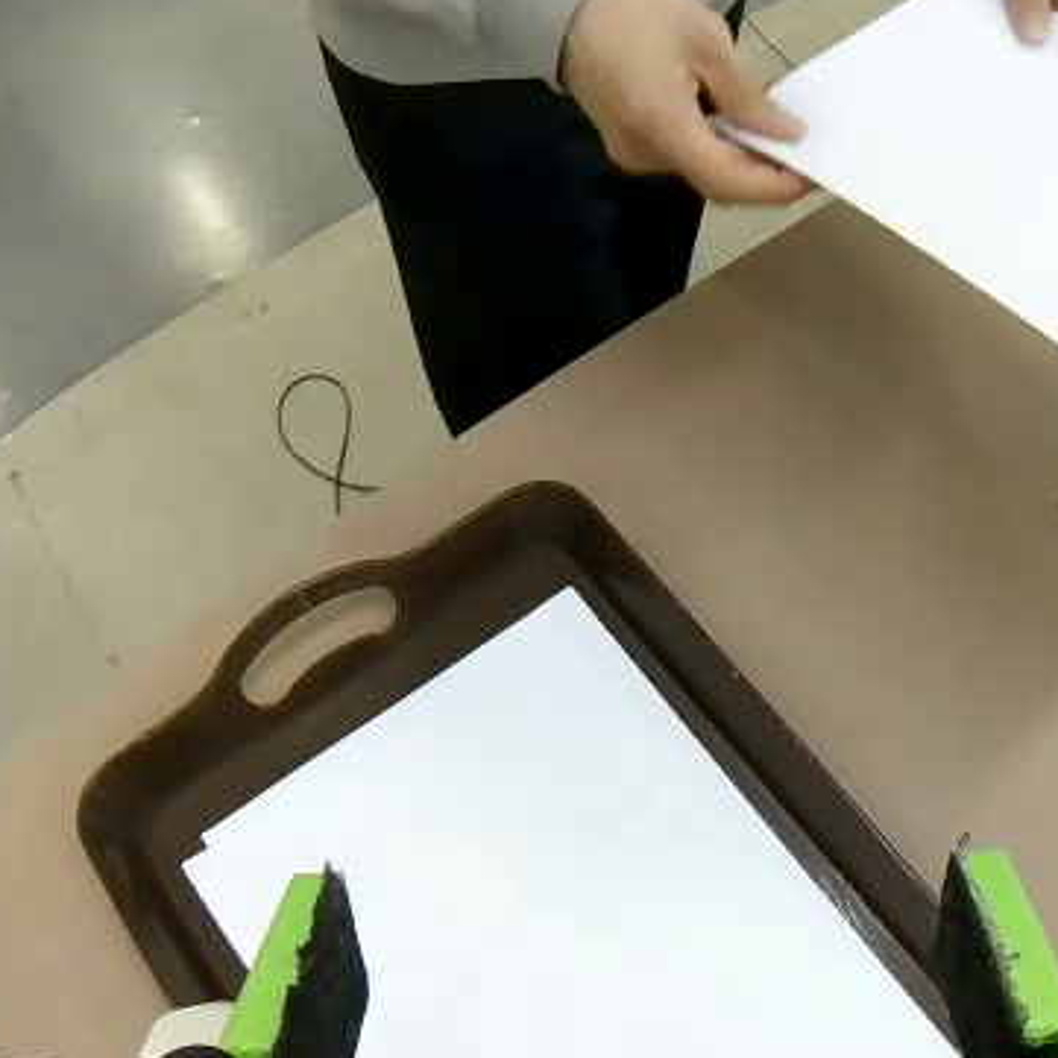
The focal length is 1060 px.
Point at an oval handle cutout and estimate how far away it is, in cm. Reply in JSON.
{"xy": [350, 616], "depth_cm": 50.1}
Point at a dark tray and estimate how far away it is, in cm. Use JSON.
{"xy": [540, 543], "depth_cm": 51.5}
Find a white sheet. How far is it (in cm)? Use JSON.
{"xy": [631, 1036], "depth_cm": 41.9}
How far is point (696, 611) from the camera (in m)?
0.508
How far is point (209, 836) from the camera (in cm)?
45.5
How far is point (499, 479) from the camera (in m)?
0.541
